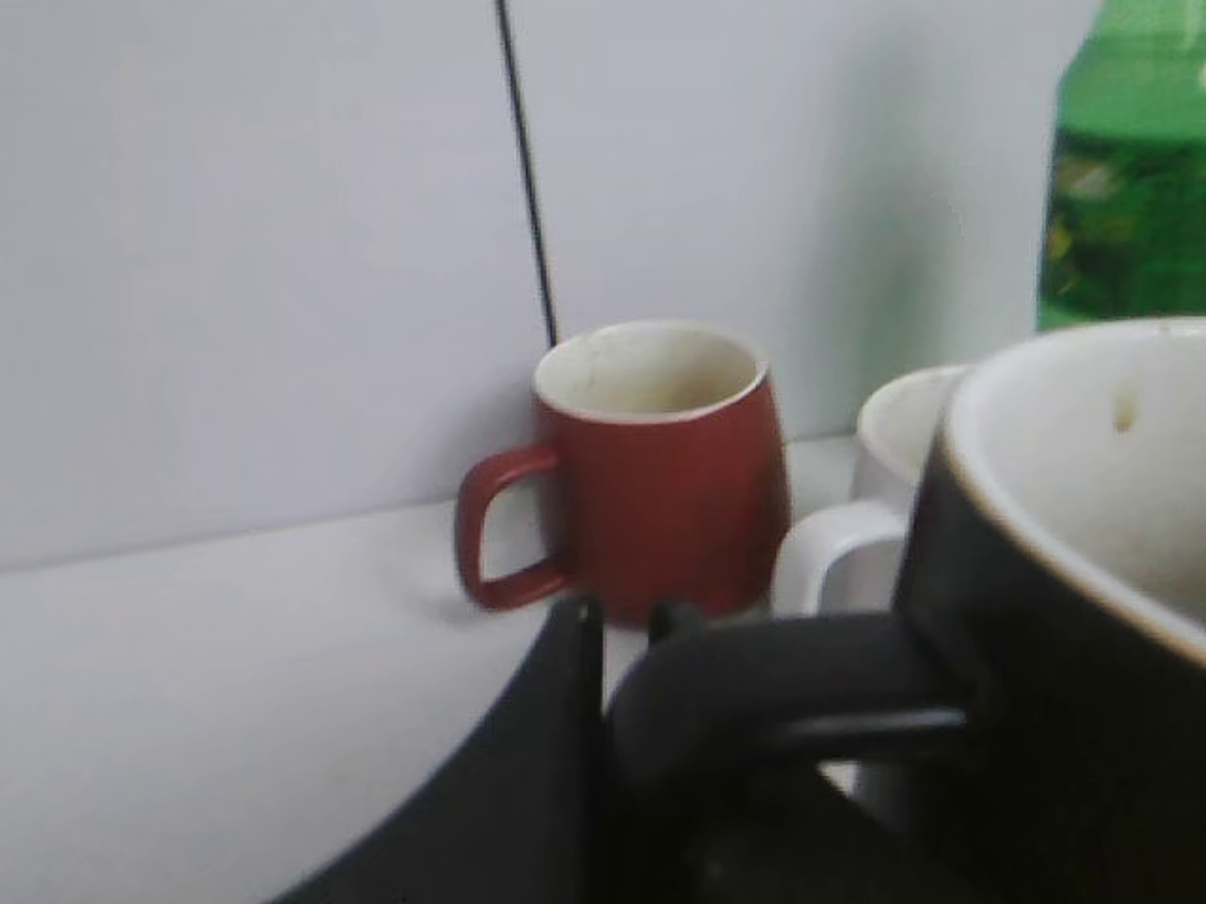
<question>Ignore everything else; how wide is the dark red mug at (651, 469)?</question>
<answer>0.106 meters</answer>
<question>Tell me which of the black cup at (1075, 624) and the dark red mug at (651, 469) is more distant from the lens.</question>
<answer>The dark red mug</answer>
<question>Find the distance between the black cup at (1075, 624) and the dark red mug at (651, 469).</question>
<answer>0.217 meters</answer>
